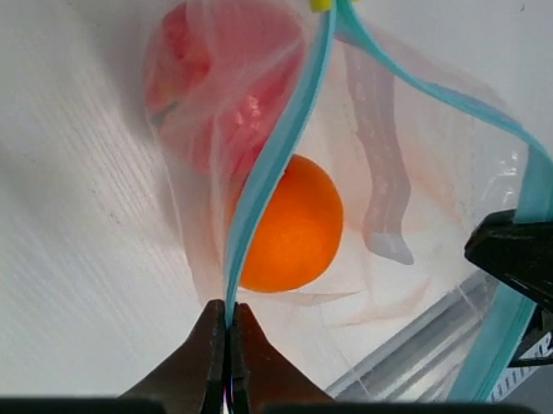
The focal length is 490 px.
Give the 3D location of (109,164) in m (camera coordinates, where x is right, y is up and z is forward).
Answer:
(-0.090, 0.023, 0.262)

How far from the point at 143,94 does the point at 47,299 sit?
0.12 meters

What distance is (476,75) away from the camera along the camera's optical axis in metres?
0.38

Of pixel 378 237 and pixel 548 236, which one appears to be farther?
pixel 378 237

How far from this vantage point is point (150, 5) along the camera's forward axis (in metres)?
0.26

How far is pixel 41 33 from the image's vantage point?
232 mm

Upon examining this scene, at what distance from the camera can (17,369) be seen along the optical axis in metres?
0.26

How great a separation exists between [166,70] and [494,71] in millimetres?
262

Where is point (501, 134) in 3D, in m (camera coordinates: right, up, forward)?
(0.179, 0.057, 0.413)

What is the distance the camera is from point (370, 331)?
15.56 inches

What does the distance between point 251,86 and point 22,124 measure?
11.5 cm

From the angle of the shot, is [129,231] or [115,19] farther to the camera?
[129,231]

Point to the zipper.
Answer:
(277, 163)

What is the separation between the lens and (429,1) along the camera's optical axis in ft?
1.12

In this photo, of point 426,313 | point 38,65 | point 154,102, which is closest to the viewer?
point 38,65

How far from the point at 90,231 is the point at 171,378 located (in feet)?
0.66

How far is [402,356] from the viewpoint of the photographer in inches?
16.70

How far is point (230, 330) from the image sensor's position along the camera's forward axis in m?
0.12
